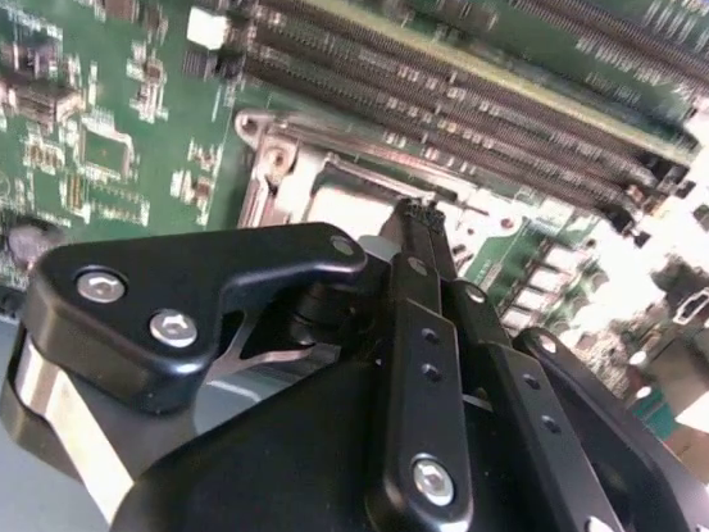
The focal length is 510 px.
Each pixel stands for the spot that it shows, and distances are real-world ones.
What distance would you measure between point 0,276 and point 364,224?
158mm

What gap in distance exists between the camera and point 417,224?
148 mm

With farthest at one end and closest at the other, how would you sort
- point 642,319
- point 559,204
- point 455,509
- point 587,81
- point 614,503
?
1. point 642,319
2. point 559,204
3. point 587,81
4. point 614,503
5. point 455,509

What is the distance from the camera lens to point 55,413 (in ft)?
0.250

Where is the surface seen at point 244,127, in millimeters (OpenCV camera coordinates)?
(-36, -45, 167)

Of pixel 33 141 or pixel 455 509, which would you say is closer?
pixel 455 509

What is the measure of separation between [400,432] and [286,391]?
0.019 meters

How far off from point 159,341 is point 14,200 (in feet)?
0.534

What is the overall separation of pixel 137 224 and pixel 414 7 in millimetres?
126

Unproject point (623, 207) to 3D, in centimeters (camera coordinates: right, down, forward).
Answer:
(9.0, -2.0, 16.5)

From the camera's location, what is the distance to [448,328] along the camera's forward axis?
97 millimetres

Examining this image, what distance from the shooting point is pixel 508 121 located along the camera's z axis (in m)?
0.154

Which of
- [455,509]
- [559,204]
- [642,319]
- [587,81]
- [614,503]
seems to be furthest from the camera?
[642,319]

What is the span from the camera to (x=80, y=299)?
7.0 cm

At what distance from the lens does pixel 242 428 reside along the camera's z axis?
67 millimetres

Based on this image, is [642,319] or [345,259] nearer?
[345,259]

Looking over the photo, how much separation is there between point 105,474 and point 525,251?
0.502 feet

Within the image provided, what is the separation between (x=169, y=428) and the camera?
0.235 feet

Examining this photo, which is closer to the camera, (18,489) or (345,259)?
(345,259)

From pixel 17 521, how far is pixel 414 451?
0.176 metres

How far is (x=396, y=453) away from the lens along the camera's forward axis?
65mm

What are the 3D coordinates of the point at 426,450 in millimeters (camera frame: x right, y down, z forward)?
(9, 24, 66)

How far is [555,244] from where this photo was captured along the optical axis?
17.6cm
